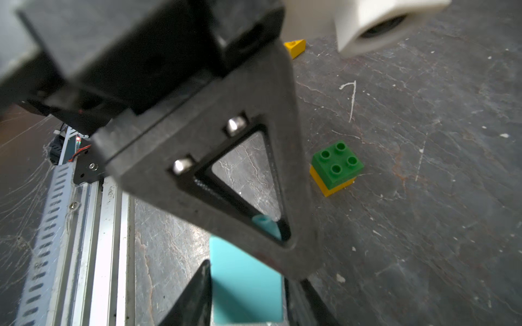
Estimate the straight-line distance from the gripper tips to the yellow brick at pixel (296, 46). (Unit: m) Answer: 0.303
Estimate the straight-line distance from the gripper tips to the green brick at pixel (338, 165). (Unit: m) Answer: 0.115
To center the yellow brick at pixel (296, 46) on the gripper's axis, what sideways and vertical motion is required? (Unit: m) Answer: right by 0.069, then up by 0.113
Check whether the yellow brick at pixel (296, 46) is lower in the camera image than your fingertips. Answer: no
